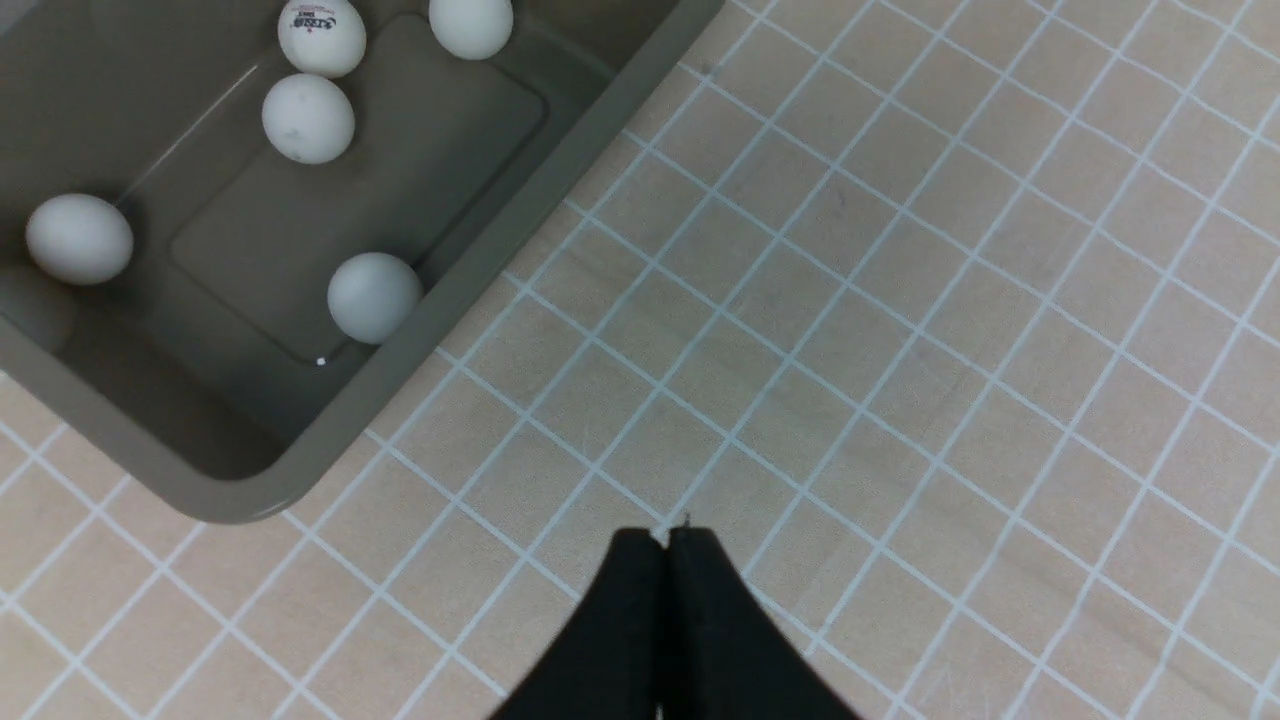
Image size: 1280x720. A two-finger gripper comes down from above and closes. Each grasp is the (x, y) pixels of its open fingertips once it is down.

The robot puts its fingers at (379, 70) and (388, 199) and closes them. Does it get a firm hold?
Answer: No

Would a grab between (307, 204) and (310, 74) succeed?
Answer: Yes

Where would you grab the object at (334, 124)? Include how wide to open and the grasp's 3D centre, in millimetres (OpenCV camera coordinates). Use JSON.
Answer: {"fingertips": [[260, 145], [374, 128]], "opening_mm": 54, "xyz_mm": [-156, -112, 433]}

